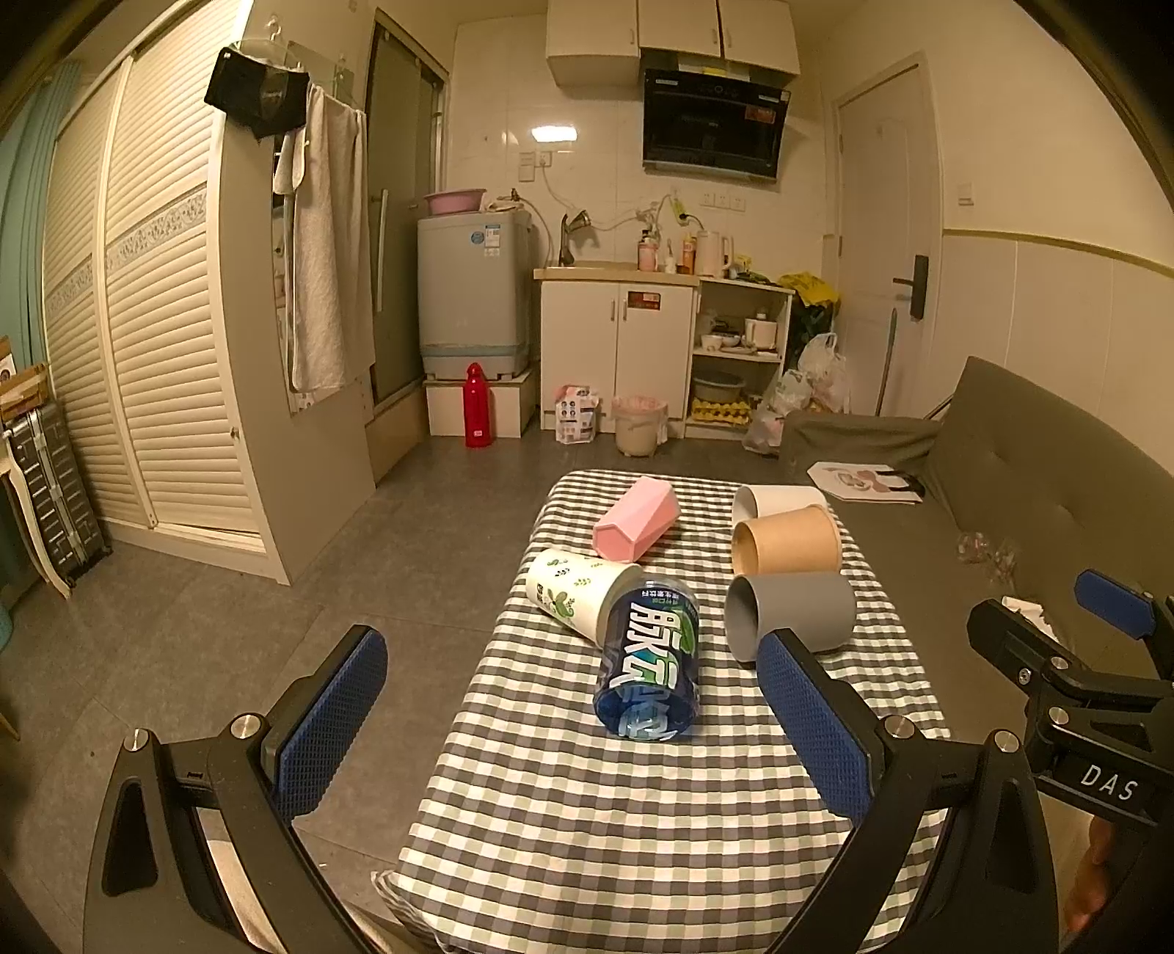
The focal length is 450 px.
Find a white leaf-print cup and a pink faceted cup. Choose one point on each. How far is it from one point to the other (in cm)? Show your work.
White leaf-print cup: at (577, 592), depth ≈ 33.7 cm
Pink faceted cup: at (637, 516), depth ≈ 44.6 cm
Gap in the image plane ≈ 8.1 cm
Depth gap = 44.6 − 33.7 = 10.9 cm
Distance = √(gap in the image plane² + depth gap²) = √(8.1² + 10.9²) = 13.6 cm
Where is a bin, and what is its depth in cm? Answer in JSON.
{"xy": [640, 432], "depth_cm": 189.9}
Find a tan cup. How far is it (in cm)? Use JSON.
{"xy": [784, 539], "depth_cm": 37.6}
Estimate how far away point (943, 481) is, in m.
0.983
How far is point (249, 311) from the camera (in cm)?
85.3
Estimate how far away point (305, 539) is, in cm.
122.0
